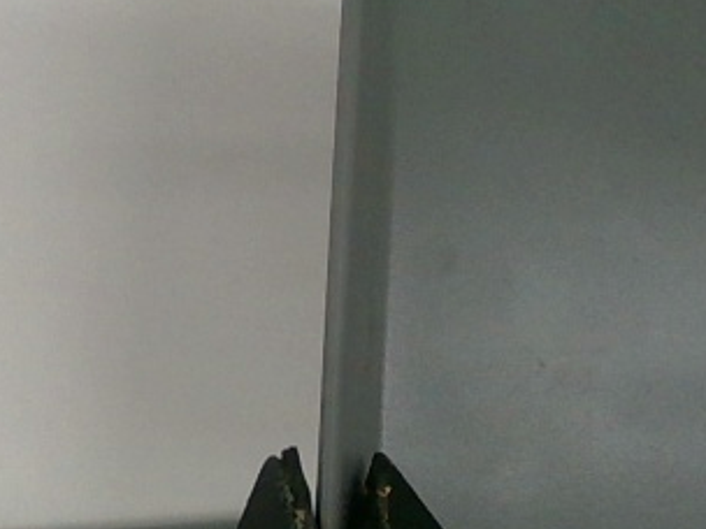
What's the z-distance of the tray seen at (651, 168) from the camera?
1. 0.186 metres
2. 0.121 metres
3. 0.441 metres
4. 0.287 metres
2
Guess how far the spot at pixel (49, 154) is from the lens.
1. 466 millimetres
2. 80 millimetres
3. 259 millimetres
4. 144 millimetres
3
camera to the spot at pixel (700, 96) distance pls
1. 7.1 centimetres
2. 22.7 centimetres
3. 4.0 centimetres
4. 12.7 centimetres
4
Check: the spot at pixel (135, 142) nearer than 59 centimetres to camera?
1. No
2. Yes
2
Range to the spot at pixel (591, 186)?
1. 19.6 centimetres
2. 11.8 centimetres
2
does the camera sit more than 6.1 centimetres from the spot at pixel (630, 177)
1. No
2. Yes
2
